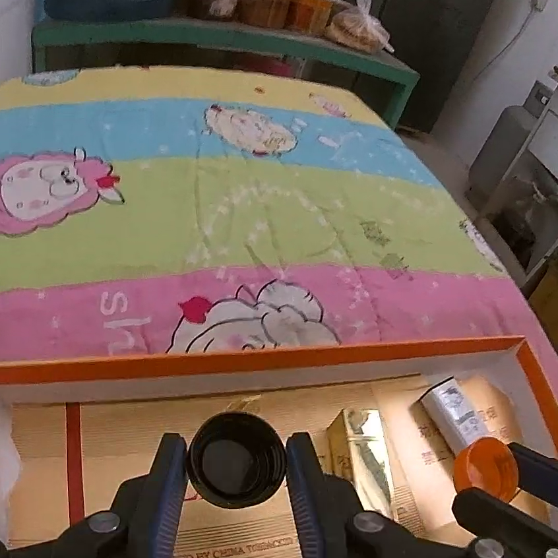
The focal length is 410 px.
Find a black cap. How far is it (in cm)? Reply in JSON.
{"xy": [238, 468], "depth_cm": 12.5}
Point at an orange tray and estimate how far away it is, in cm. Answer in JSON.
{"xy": [243, 365], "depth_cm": 16.9}
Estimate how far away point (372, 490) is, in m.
0.15
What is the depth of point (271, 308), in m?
0.22
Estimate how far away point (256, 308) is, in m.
0.22
